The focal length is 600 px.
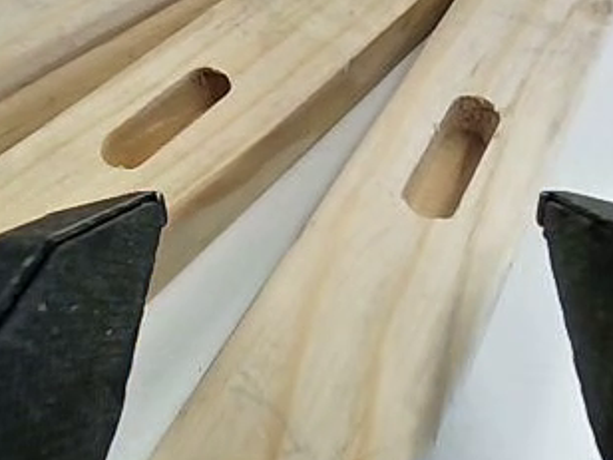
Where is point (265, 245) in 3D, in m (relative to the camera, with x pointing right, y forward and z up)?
(-0.009, 0.135, -0.003)

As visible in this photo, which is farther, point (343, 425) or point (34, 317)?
point (343, 425)

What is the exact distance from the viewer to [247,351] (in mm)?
105

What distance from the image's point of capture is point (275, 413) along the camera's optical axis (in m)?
0.099

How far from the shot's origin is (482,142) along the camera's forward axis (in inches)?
5.31

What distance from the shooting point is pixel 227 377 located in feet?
0.338

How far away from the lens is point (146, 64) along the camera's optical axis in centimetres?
14.0

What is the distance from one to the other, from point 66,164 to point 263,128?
0.132 feet

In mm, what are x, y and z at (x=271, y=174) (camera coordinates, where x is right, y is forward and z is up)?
(-8, 141, 13)

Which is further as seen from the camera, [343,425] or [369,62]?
[369,62]

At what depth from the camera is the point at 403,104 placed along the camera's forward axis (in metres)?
0.131

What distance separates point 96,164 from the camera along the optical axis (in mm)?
126

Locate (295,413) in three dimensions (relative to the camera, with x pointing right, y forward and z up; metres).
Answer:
(-0.001, 0.099, -0.029)

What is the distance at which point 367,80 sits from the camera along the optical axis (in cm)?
15.2

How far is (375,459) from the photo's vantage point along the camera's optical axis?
9.4 centimetres

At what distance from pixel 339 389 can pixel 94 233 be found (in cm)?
4.5

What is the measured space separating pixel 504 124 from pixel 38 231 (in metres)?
0.093

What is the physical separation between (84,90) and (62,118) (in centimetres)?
1.5

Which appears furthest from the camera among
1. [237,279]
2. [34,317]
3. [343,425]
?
[237,279]

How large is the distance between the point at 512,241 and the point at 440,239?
1.4 centimetres

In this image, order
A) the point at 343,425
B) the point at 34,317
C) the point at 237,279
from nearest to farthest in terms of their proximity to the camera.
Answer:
the point at 34,317, the point at 343,425, the point at 237,279

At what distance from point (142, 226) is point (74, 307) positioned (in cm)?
2.3
